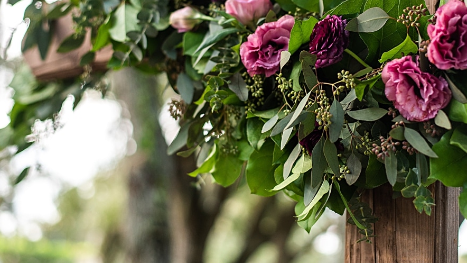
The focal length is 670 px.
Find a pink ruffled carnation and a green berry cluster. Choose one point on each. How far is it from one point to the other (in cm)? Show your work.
Pink ruffled carnation: pixel (453, 37), depth: about 62.6 cm
Green berry cluster: pixel (323, 109), depth: about 66.8 cm
Difference across the image: about 14.0 cm
Depth difference = 66.8 - 62.6 = 4.2 cm
Straight-line distance = sqrt(difference across the image^2 + depth difference^2) = sqrt(14.0^2 + 4.2^2) = 14.6 cm
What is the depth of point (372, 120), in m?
0.667
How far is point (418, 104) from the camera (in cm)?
64.4
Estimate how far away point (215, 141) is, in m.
0.834
